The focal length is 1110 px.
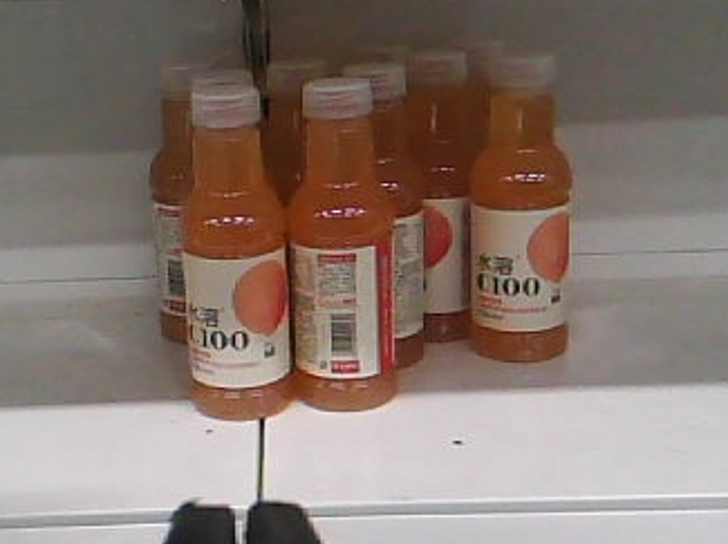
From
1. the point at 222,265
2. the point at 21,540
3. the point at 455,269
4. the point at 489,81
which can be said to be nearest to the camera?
the point at 21,540

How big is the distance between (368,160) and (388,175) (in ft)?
0.100

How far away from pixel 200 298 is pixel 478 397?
0.182 m

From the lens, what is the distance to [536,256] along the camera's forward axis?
0.719m

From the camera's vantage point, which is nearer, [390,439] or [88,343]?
[390,439]

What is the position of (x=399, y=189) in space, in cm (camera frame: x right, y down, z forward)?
(2.1, -5.0, 68.2)

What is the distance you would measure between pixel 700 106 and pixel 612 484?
38.3cm

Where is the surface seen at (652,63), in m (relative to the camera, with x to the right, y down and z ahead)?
(0.211, -0.153, 0.858)

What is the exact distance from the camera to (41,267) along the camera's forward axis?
34.00 inches

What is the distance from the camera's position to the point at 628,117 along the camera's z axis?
870 millimetres

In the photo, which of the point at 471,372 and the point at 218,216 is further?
the point at 471,372

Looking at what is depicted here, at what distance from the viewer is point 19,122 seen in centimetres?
83.2

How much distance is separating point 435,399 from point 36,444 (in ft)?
0.797

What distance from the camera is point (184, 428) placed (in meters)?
0.657

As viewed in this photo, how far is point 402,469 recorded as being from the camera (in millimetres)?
608

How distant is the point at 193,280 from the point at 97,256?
246 mm

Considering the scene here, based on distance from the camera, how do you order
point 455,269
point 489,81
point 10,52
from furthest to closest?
point 10,52 → point 455,269 → point 489,81

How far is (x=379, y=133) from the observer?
2.204ft

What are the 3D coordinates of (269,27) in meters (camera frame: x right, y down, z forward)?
(-0.071, -0.183, 0.837)

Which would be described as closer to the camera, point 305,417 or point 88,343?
point 305,417

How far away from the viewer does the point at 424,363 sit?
74.3 cm

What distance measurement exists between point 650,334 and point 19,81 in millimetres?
492

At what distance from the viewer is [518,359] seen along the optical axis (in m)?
0.742
